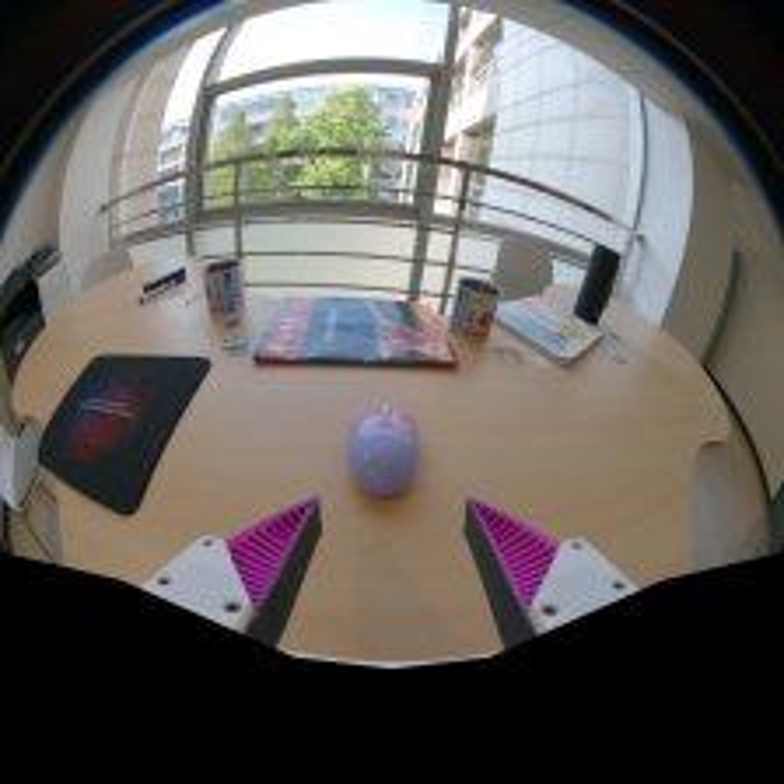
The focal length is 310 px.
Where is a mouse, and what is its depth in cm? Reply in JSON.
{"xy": [383, 439], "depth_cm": 25.5}
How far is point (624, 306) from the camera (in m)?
0.945
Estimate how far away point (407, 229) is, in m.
1.621
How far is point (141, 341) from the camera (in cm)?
39.1
